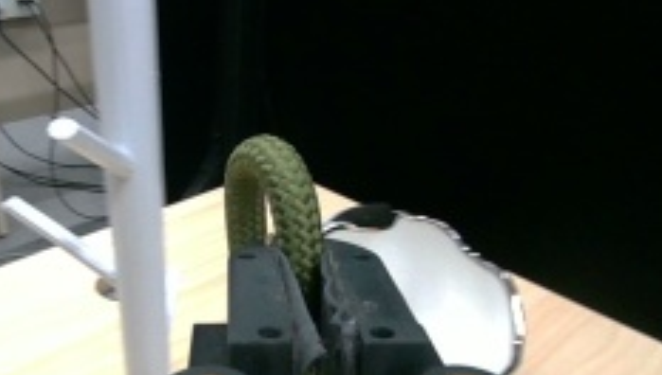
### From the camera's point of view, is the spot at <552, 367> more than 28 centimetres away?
yes

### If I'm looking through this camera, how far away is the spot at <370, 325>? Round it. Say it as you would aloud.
eight centimetres

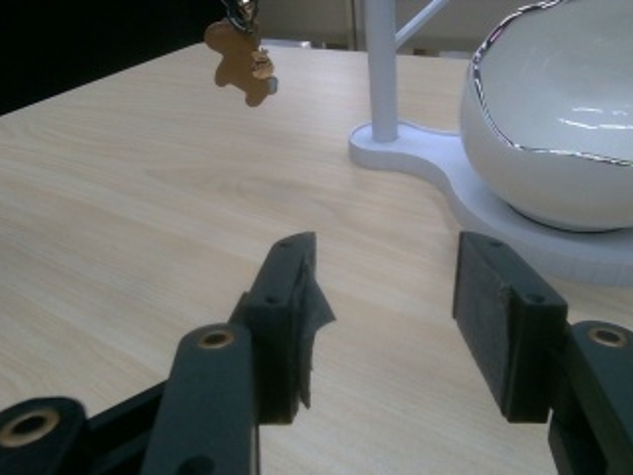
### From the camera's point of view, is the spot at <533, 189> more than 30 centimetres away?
no

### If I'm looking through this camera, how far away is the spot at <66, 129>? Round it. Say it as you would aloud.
forty-four centimetres

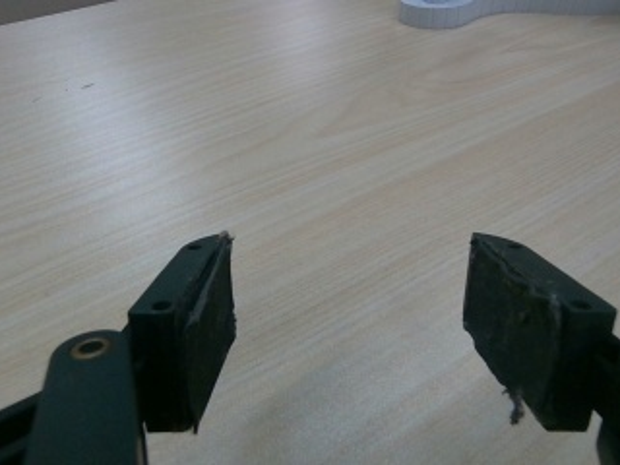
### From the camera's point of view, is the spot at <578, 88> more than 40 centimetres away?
no

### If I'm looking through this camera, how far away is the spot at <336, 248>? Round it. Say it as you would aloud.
fifteen centimetres

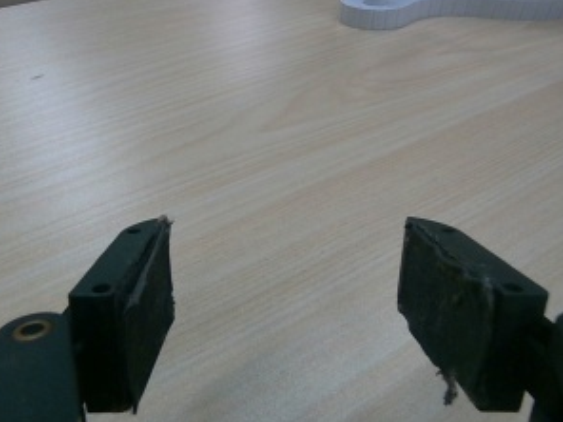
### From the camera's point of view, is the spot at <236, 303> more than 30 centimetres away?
no

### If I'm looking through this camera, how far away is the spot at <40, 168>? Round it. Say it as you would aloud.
eighteen centimetres

